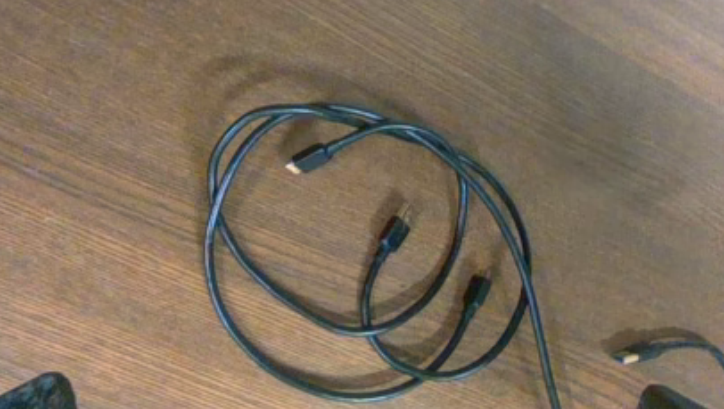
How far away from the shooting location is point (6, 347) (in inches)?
11.54

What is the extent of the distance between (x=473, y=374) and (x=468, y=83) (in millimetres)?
198

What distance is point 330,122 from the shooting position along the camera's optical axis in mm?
372

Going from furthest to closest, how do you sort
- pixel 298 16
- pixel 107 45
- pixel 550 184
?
pixel 550 184 → pixel 298 16 → pixel 107 45

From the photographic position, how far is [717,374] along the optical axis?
1.386 feet

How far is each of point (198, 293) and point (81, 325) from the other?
62mm

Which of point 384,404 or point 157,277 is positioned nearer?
point 157,277

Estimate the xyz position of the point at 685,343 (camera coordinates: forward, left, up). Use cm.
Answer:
(41.8, -23.6, -10.2)

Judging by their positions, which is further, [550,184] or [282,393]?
[550,184]

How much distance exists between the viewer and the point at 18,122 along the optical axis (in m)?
0.317

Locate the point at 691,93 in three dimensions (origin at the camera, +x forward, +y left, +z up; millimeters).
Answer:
(472, -271, 91)

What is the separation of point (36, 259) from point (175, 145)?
96mm

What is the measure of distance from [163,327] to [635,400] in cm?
31.7

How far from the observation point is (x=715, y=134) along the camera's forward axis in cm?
47.1

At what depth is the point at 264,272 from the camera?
34.0 centimetres

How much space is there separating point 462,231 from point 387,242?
5.5 cm

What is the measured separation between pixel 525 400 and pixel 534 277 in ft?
0.265

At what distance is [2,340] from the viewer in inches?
11.56

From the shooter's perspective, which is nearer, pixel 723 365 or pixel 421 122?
pixel 421 122

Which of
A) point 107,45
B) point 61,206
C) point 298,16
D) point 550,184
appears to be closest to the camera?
point 61,206

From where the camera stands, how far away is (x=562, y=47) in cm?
44.2

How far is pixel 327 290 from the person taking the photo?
349 mm

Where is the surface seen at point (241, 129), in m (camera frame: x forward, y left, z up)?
(0.353, 0.073, 0.045)
